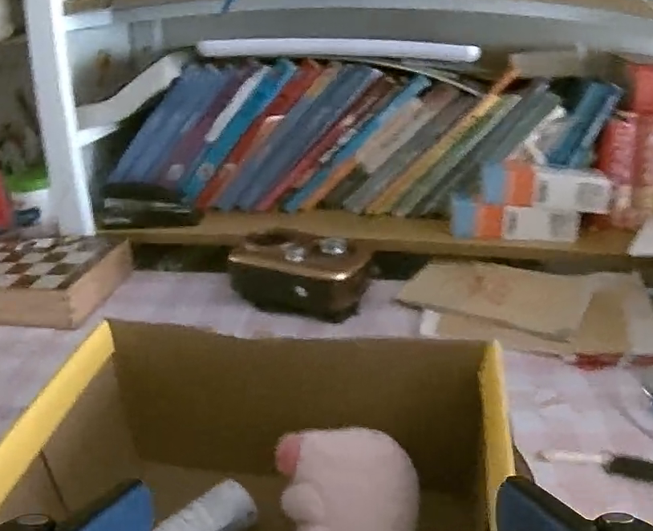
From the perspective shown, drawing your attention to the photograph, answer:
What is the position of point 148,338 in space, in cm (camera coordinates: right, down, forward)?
(-10.7, 4.3, 34.8)

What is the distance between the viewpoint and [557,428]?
1.363 ft

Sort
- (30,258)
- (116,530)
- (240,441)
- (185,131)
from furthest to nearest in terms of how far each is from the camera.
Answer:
1. (185,131)
2. (30,258)
3. (240,441)
4. (116,530)

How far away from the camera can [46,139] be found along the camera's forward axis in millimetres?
652

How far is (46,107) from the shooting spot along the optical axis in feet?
2.085

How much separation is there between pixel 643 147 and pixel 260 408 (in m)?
0.555

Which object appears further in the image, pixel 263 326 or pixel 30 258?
pixel 30 258

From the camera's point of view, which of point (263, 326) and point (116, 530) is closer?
point (116, 530)

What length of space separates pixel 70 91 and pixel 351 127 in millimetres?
333

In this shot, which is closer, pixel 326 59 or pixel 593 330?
pixel 593 330

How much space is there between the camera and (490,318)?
1.830ft

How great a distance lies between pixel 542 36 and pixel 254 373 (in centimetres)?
60.0

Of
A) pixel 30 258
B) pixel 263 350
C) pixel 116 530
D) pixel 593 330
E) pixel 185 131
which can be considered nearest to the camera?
pixel 116 530

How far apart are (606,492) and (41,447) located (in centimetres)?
35.2

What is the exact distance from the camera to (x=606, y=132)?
0.644 m

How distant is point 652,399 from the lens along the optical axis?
1.434 feet

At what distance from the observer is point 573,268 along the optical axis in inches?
25.47

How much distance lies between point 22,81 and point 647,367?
3.328 feet

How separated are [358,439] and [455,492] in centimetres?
9.9

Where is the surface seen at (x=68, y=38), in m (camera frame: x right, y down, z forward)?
(-0.308, -0.283, 0.643)

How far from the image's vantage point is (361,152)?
701 millimetres

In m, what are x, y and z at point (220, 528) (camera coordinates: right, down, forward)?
(-0.061, 0.147, 0.311)

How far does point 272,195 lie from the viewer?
737 millimetres
